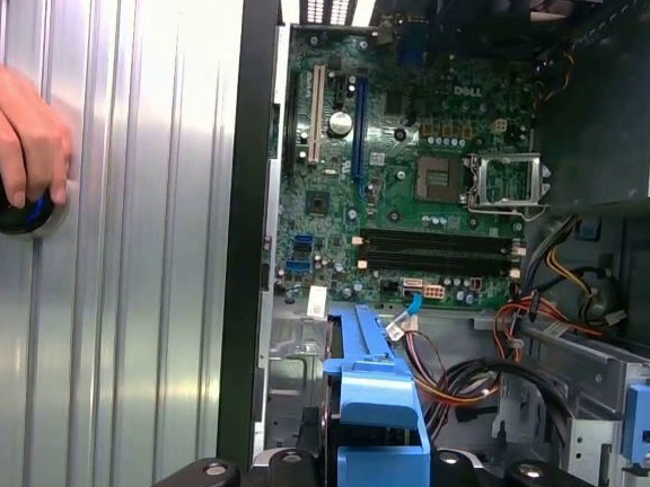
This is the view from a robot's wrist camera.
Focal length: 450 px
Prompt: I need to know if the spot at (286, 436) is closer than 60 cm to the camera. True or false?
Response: True

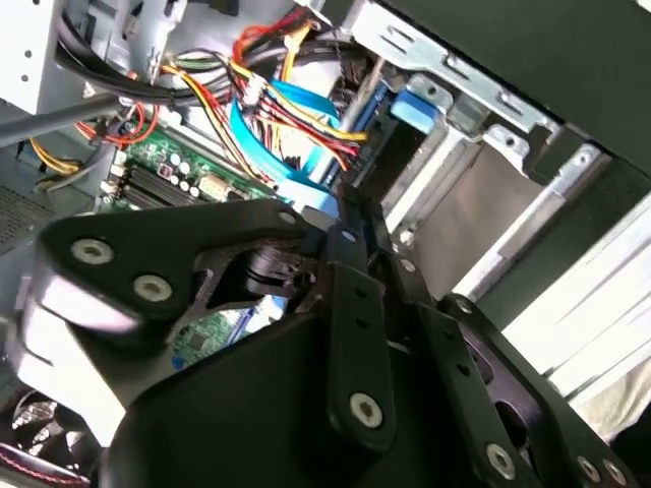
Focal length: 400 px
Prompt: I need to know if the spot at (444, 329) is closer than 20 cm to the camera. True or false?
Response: True

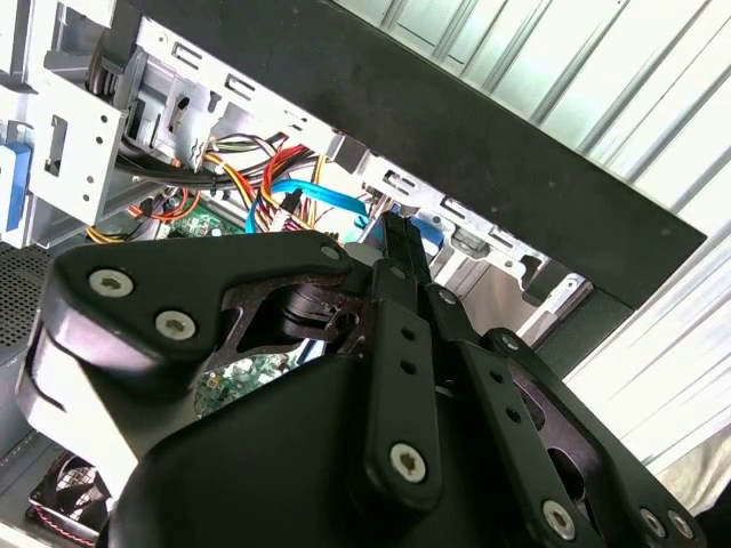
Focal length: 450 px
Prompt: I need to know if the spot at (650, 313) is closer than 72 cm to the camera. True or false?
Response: True

